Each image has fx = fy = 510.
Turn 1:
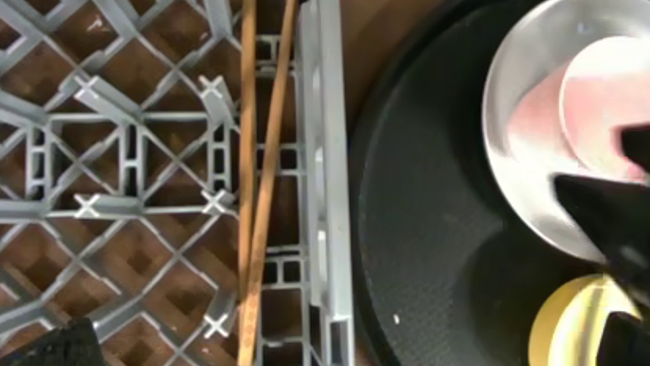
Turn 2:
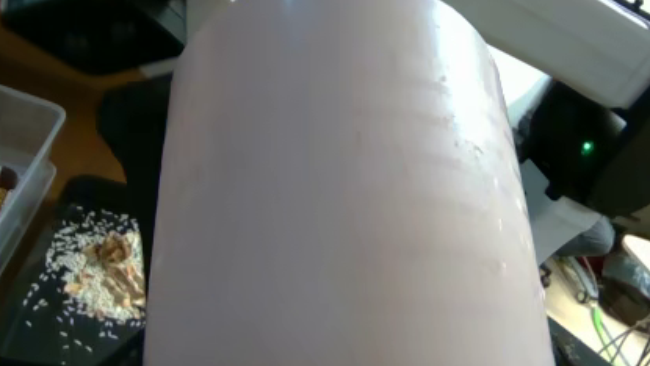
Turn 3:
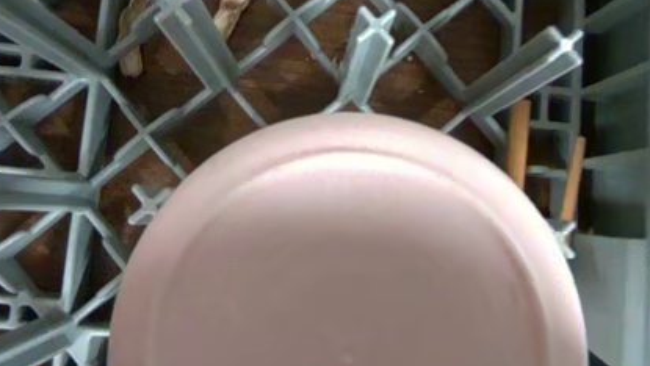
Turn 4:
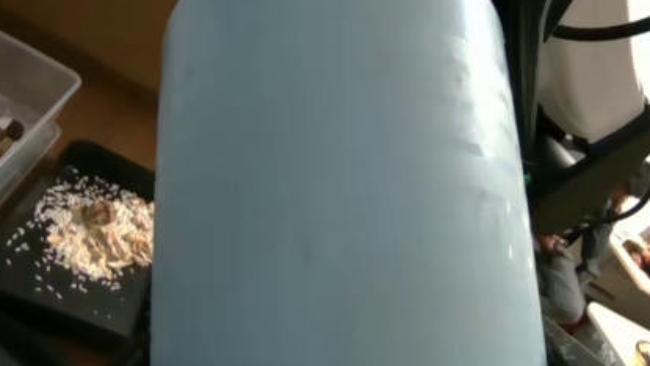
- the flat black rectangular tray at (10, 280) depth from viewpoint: 53.0 cm
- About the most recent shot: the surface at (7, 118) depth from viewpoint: 66.5 cm
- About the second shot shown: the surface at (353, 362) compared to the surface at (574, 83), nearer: the surface at (353, 362)
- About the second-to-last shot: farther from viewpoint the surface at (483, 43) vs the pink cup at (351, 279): the surface at (483, 43)
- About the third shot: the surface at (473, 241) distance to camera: 7.1 cm
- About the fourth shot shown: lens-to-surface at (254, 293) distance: 6.9 cm
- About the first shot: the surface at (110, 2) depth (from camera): 25.7 cm
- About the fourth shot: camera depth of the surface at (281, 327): 6.7 cm
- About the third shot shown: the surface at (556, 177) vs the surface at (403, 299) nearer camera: the surface at (403, 299)
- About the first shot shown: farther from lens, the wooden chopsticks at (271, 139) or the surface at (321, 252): the wooden chopsticks at (271, 139)
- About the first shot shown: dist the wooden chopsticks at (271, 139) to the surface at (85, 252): 12.6 cm
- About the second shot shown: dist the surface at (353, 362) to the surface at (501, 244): 3.3 cm
